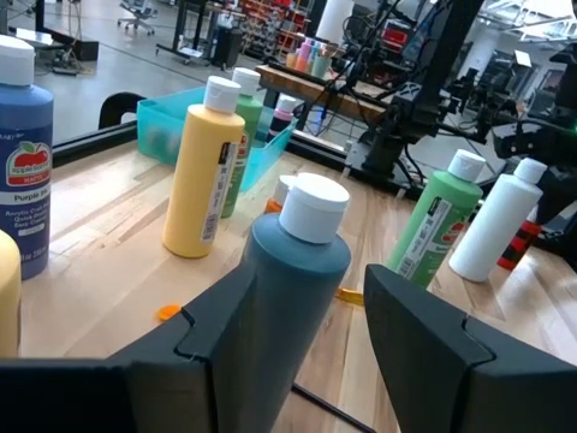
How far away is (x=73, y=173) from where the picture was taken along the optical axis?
472mm

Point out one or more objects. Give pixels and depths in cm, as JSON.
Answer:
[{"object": "dark teal bottle", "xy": [293, 289], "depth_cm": 16.8}]

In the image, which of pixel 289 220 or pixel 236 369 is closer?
pixel 236 369

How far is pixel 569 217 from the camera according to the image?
0.853 meters

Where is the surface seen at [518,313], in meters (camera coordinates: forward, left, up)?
(0.517, -0.303, -0.128)

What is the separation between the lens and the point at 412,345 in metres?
0.077

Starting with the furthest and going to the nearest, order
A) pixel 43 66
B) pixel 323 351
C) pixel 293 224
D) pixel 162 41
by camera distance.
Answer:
pixel 162 41 → pixel 43 66 → pixel 323 351 → pixel 293 224

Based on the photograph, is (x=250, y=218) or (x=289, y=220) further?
(x=250, y=218)

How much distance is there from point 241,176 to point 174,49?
14.190 feet

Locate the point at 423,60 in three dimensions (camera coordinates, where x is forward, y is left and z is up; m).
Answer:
(0.653, -0.225, 0.259)

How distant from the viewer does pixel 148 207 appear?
1.494 feet

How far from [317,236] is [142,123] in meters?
0.476

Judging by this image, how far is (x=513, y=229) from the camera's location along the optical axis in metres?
0.504

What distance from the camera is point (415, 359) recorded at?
77 mm

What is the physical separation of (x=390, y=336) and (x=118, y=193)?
44.0 cm

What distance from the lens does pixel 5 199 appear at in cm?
26.0

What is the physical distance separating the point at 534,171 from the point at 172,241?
0.424 meters

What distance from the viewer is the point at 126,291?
328mm
